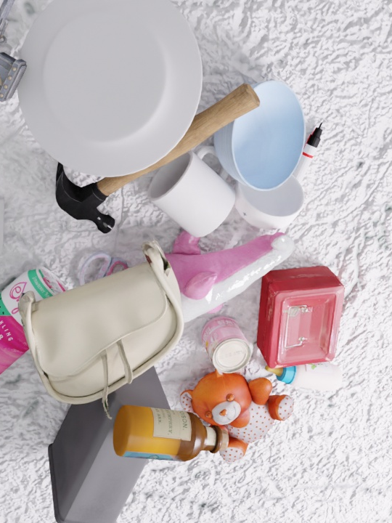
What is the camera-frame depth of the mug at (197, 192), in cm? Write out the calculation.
Opposite edges: (173, 160), (214, 230)
Real size across the view ~ 11.6 cm
Size in the image = sqrt((214 - 173)**2 + (230 - 160)**2) = 81 px
Focal length ~ 670 px
Distance from the camera = focal length * real size / size in the image = 670 * 11.6 / 81 = 96.0 cm
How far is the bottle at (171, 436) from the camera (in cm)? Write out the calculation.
Opposite edges: (113, 428), (229, 440)
Real size across the view ~ 16.0 cm
Size in the image = sqrt((229 - 113)**2 + (440 - 428)**2) = 117 px
Distance from the camera = focal length * real size / size in the image = 670 * 16.0 / 117 = 91.6 cm
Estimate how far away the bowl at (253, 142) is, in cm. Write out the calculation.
Opposite edges: (297, 97), (231, 177)
Real size across the view ~ 14.5 cm
Size in the image = sqrt((297 - 231)**2 + (177 - 97)**2) = 104 px
Distance from the camera = focal length * real size / size in the image = 670 * 14.5 / 104 = 93.4 cm
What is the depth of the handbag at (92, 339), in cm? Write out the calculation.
Opposite edges: (31, 356), (180, 293)
Real size across the view ~ 21.4 cm
Size in the image = sqrt((180 - 31)**2 + (356 - 293)**2) = 162 px
Distance from the camera = focal length * real size / size in the image = 670 * 21.4 / 162 = 88.5 cm
